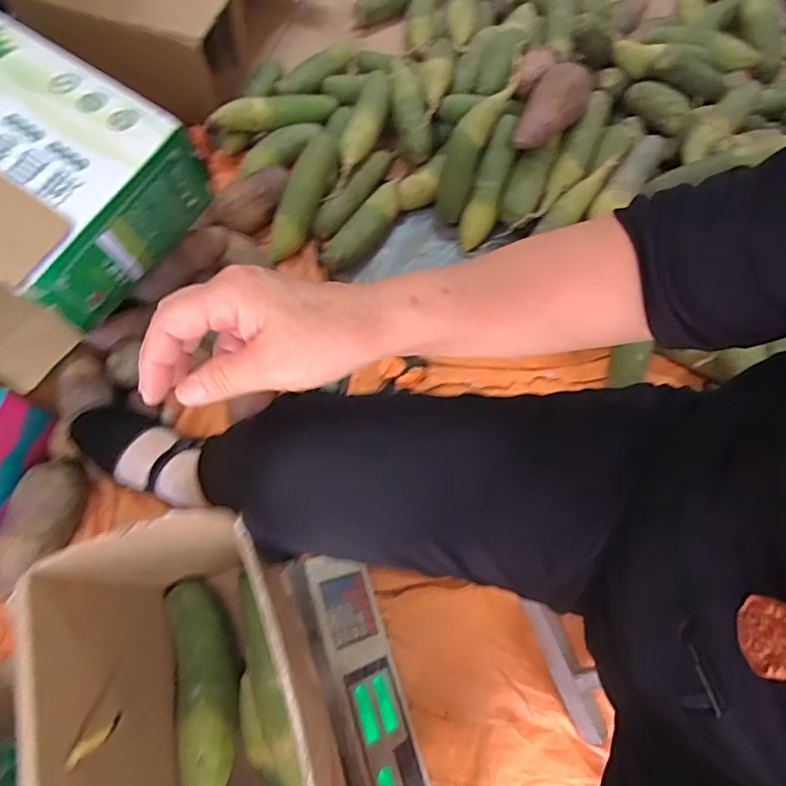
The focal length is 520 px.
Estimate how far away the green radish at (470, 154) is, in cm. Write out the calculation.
Opposite edges: (507, 86), (449, 223)
Physical span ≈ 23.3 cm
Span in the image = sqrt((507 - 449)^2 + (223 - 86)^2) = 149 px
Depth = focal length * physical span / span in the image = 520 * 23.3 / 149 = 81.3 cm
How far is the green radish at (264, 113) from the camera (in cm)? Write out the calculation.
Opposite edges: (208, 117), (336, 109)
Physical span ≈ 22.3 cm
Span in the image = sqrt((336 - 208)^2 + (117 - 109)^2) = 128 px
Depth = focal length * physical span / span in the image = 520 * 22.3 / 128 = 90.6 cm
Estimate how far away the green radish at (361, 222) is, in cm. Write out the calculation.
Opposite edges: (398, 182), (321, 263)
Physical span ≈ 18.1 cm
Span in the image = sqrt((398 - 321)^2 + (263 - 182)^2) = 112 px
Depth = focal length * physical span / span in the image = 520 * 18.1 / 112 = 84.0 cm
